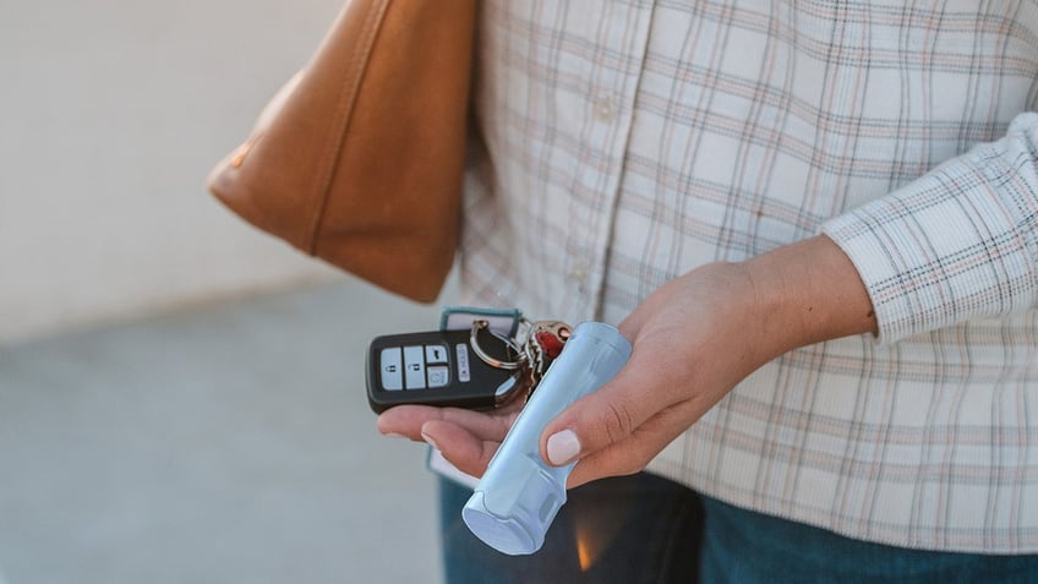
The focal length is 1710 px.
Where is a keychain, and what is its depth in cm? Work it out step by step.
Position in the image: (464, 363)
Opposite edges: (366, 380), (564, 343)
Apparent size = sqrt((564 - 366)**2 + (380 - 343)**2) = 201 px
Physical size ~ 9.5 cm
Depth = focal length * physical size / apparent size = 1710 * 9.5 / 201 = 80.8 cm
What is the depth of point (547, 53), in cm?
85.7
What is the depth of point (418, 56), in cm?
86.7
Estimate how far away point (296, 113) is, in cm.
88.0
